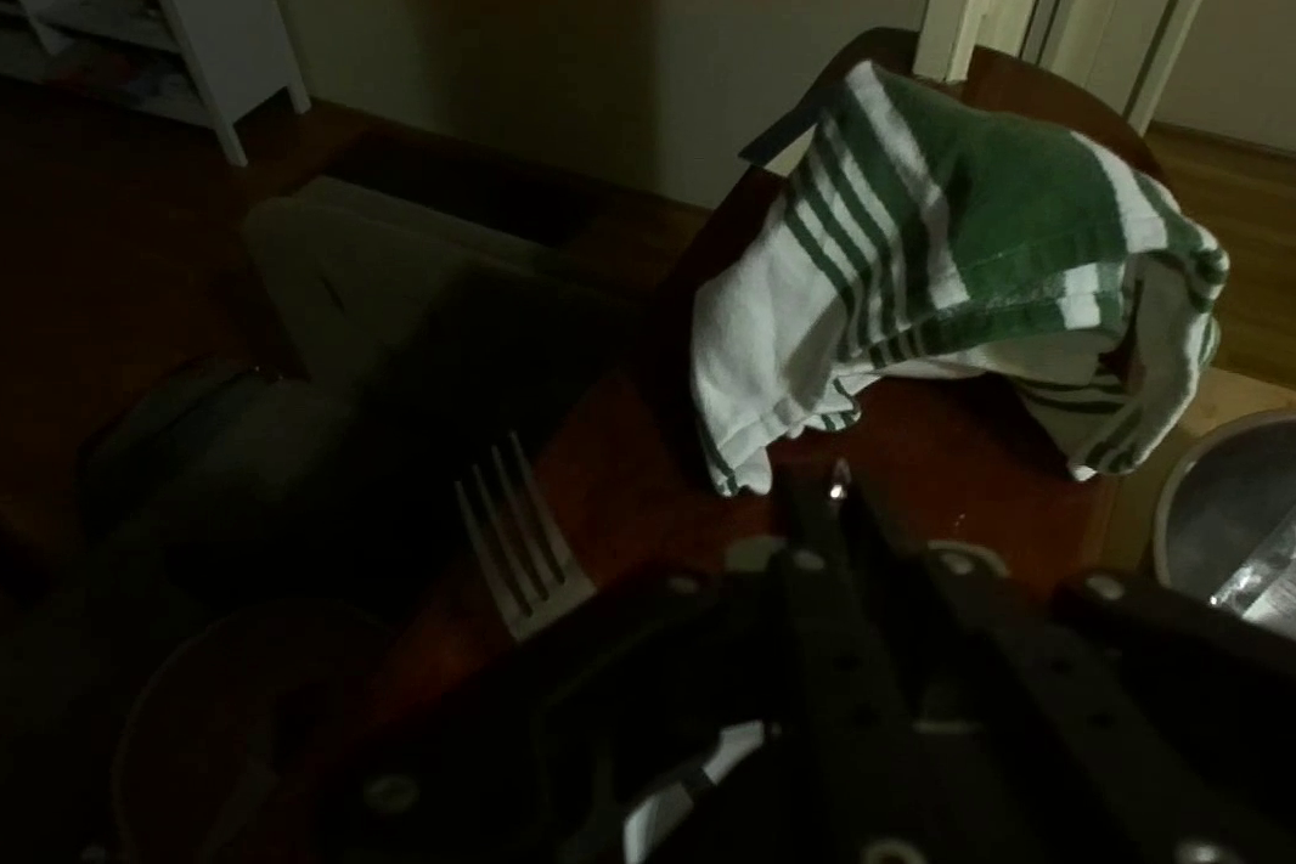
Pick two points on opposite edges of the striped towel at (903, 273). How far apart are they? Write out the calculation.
Real span ≈ 19.7 cm
Edges: (708, 283), (1226, 258)
Apparent span = √((1226 - 708)² + (283 - 258)²) = 519 px
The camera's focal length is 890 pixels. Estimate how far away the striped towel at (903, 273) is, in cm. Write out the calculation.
Distance from the camera = focal length × real span / apparent span = 890 × 19.7 / 519 = 33.8 cm
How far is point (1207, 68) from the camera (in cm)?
235.0
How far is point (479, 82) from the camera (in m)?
2.384
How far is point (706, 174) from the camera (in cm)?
224.1
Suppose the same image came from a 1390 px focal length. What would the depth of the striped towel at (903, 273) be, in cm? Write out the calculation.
Distance from the camera = focal length × real span / apparent span = 1390 × 19.7 / 519 = 52.8 cm
